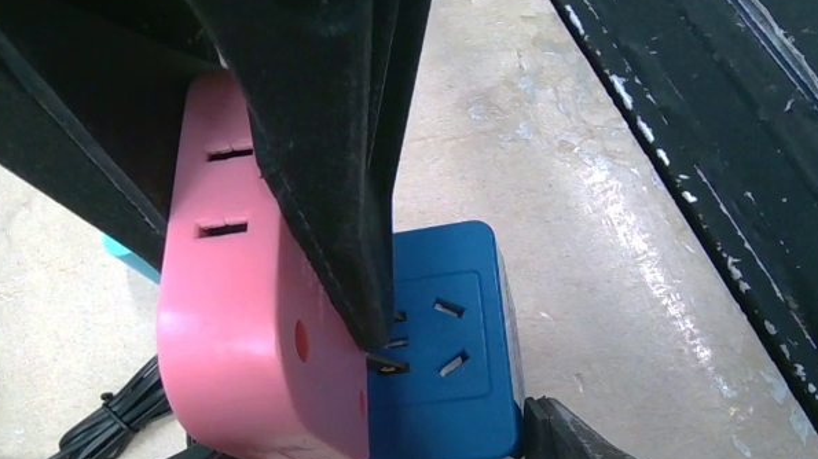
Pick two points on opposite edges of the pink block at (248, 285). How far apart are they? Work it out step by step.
Actual size: about 2.2 cm
Edge pixels: (158, 328), (306, 258)
Apparent size = sqrt((306 - 158)^2 + (328 - 258)^2) = 164 px
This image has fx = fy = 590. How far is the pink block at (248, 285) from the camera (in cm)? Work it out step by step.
Depth = focal length * actual size / apparent size = 590 * 2.2 / 164 = 7.9 cm
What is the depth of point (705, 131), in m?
0.234
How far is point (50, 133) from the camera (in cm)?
6.6
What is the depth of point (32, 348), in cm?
27.3
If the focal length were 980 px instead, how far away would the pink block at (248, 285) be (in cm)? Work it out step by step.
Depth = focal length * actual size / apparent size = 980 * 2.2 / 164 = 13.1 cm
